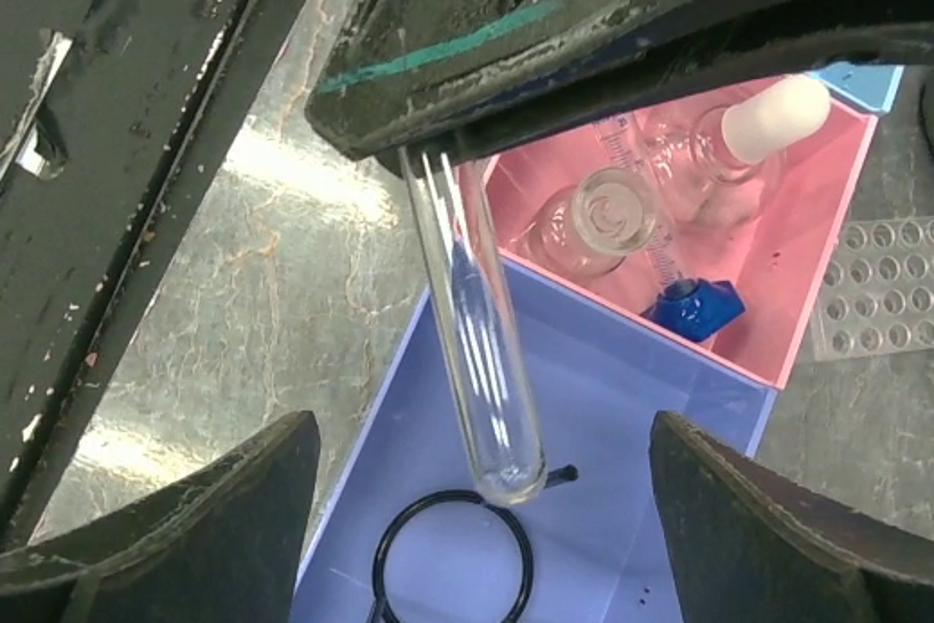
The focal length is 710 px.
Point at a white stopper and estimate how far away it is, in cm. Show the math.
Location: (789, 112)
Endpoints: (763, 91), (791, 143)
Size in the image = √((791 - 763)² + (143 - 91)²) = 59 px
Actual size ≈ 2.6 cm
Distance = focal length · actual size / size in the image = 710 · 2.6 / 59 = 31.3 cm
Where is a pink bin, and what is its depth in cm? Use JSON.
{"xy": [776, 256], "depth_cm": 37.6}
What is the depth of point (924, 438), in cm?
42.5
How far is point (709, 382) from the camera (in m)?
0.350
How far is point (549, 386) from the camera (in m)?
0.376
